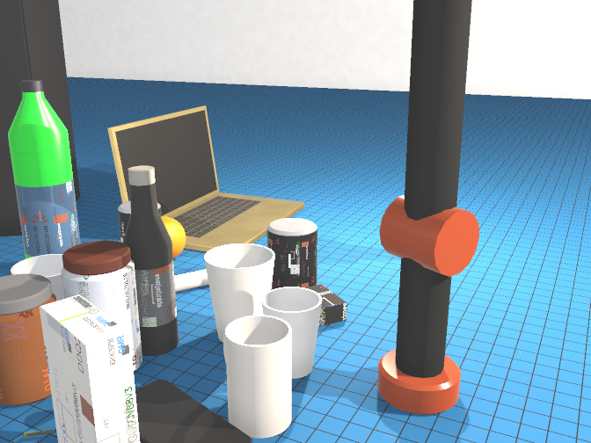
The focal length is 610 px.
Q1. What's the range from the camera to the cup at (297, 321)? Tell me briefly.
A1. Around 0.677 m.

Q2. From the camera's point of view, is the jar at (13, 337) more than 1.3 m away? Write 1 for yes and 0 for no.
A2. 0

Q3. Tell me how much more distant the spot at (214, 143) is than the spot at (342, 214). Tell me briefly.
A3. About 0.774 m.

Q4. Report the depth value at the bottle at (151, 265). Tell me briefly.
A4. I'd say 0.720 m.

